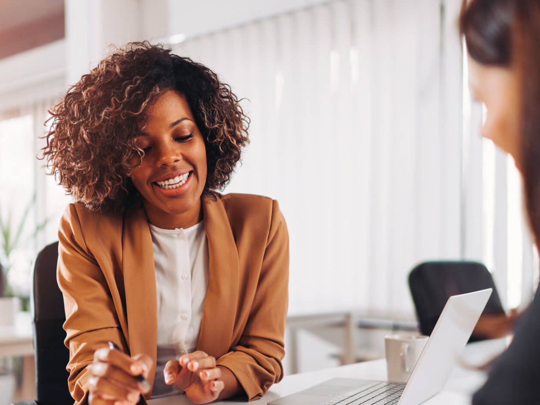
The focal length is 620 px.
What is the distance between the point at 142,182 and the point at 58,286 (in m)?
0.35

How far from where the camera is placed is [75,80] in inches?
171

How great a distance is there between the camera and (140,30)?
443cm

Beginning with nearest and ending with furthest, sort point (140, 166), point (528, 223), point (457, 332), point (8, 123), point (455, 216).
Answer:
1. point (528, 223)
2. point (457, 332)
3. point (140, 166)
4. point (455, 216)
5. point (8, 123)

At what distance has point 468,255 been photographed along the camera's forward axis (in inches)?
118

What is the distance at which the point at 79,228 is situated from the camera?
4.06ft

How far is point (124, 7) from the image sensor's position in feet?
14.3

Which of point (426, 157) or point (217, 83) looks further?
point (426, 157)

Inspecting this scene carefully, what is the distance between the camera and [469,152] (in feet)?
9.86

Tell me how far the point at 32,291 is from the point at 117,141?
1.41 feet

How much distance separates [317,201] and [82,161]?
241 centimetres

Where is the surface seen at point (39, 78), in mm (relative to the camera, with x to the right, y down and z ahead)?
(-1895, -1019, 5120)

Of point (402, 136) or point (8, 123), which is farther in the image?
point (8, 123)

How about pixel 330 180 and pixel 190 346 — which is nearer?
pixel 190 346

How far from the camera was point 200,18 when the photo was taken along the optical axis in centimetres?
414

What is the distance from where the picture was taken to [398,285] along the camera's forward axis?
127 inches

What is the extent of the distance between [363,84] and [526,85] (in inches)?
115

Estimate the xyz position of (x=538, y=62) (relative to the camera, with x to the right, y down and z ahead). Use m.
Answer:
(0.22, -0.11, 0.51)

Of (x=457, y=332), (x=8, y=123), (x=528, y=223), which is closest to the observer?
(x=528, y=223)

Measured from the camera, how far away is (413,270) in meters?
1.92

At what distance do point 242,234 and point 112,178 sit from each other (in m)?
0.29

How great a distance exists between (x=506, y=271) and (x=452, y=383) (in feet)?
6.00

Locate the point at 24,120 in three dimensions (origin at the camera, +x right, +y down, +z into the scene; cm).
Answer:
(-209, -70, 530)
